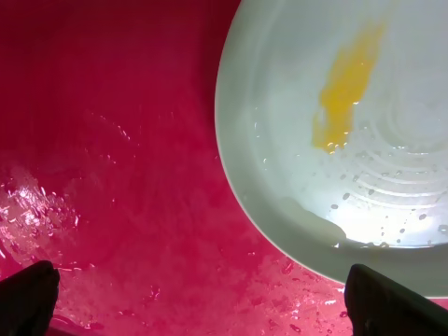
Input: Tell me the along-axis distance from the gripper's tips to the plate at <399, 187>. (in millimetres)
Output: 63 millimetres.
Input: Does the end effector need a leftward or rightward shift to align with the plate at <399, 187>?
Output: Right.
